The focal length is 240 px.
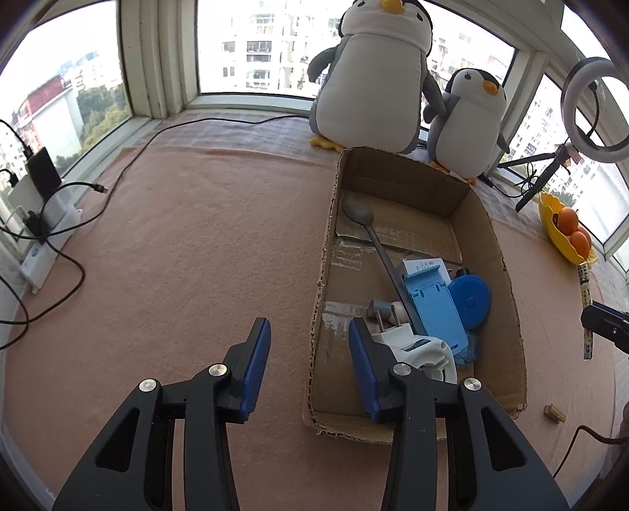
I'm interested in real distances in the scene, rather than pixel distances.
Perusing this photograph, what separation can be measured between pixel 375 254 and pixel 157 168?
0.318 m

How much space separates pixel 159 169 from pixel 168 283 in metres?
0.197

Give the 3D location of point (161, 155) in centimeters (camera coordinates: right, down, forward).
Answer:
(-23.5, -16.9, 30.2)

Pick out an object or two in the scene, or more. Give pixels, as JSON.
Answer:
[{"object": "white-framed bay windows", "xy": [251, 51]}]

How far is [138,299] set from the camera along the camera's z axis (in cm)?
17.9

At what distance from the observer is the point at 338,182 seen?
0.662ft

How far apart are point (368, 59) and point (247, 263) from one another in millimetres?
306

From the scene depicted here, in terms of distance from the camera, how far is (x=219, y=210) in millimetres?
248

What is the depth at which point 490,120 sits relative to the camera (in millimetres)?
260

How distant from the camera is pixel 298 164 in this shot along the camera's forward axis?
1.021ft

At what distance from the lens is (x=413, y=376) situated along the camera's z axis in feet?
0.237

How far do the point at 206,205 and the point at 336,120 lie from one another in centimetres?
22.0

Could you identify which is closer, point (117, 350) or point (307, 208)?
point (117, 350)

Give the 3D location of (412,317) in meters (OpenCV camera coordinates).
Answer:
(0.080, 0.043, 0.175)

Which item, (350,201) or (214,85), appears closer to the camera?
(350,201)

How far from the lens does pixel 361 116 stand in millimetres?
295

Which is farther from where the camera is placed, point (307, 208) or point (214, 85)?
point (214, 85)

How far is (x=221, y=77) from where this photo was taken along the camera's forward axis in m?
0.384
